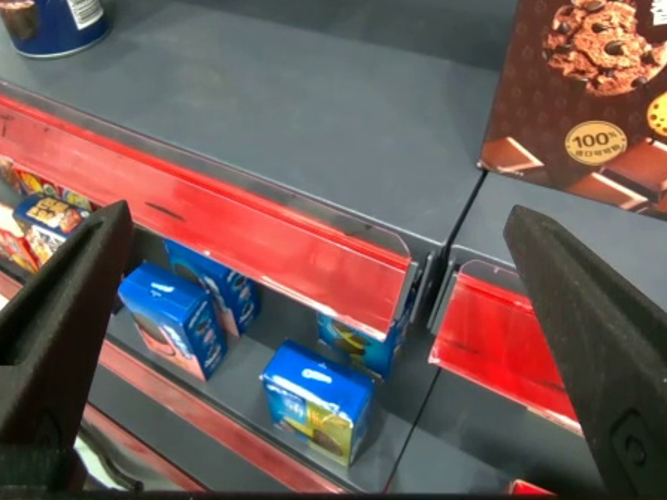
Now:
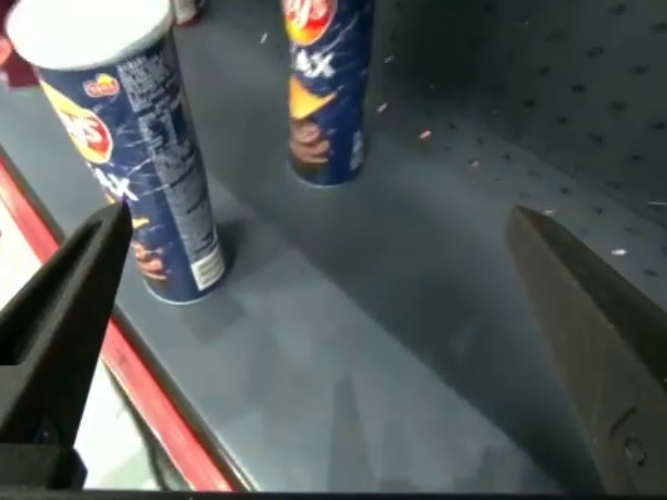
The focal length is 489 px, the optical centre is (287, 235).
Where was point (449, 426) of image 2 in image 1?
[370, 59]
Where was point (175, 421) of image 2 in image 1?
[78, 134]
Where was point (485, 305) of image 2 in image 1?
out of view
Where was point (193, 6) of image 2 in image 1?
out of view
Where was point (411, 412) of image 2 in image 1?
[329, 60]
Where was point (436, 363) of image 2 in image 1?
[344, 29]
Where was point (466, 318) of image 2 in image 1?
[363, 1]
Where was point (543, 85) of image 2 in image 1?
out of view
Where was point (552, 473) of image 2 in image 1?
[478, 62]
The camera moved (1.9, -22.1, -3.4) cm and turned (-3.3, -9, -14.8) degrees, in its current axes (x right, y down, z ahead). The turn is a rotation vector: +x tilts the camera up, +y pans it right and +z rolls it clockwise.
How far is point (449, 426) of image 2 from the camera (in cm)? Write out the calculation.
Same point in image 1: (370, 59)
Lens distortion: small
Without the rotation = (370, 59) rotated by (3.3, 9, 14.8) degrees = (504, 57)
Parallax in y = 57 - 426 = -369 px
Pixels from centre = 57 - 235 = -178 px
Depth = (focal length · move down - pixels from centre · move ahead) / parallax = (489 · (-22.1) - (-178) · (-3.4)) / (-369) = (-10806.9 - 605.2) / (-369) = -11412.1 / (-369) = 30.9 cm
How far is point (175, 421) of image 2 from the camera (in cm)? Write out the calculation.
Same point in image 1: (78, 134)
Lens distortion: small
Without the rotation = (78, 134) rotated by (3.3, 9, 14.8) degrees = (195, 71)
Parallax in y = 71 - 421 = -350 px
Pixels from centre = 71 - 235 = -164 px
Depth = (focal length · move down - pixels from centre · move ahead) / parallax = (489 · (-22.1) - (-164) · (-3.4)) / (-350) = (-10806.9 - 557.6) / (-350) = -11364.5 / (-350) = 32.5 cm
